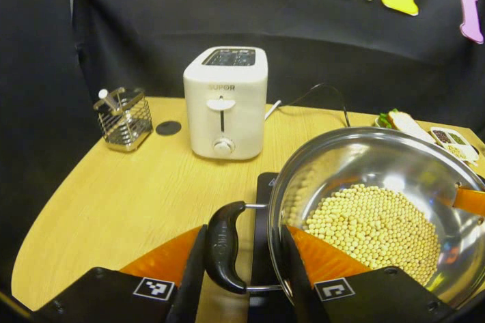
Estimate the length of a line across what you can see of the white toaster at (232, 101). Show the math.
Actual size ≈ 10.7 cm
Edge pixels: (186, 100), (265, 103)
Apparent size = sqrt((265 - 186)^2 + (103 - 100)^2) = 79 px
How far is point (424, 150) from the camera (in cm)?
20.2
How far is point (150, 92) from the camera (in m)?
0.587
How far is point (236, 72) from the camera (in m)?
0.264
